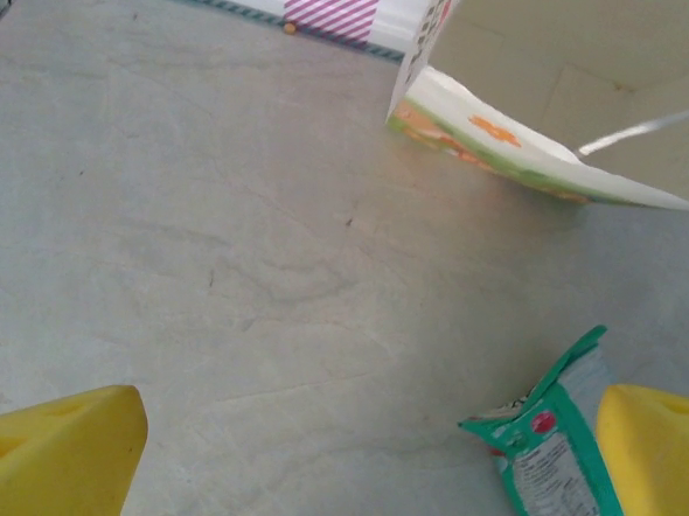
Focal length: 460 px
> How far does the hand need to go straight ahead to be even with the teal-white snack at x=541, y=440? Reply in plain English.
Along the gripper's pointing direction, the teal-white snack at x=541, y=440 lies ahead of the fingertips by 129mm.
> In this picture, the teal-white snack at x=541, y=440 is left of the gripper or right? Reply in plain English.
The lateral correction needed for the teal-white snack at x=541, y=440 is to the right.
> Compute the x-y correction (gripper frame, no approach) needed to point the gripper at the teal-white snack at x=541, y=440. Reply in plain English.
Aligning the claw with the teal-white snack at x=541, y=440 in the tool frame takes 107mm to the right and 164mm down.
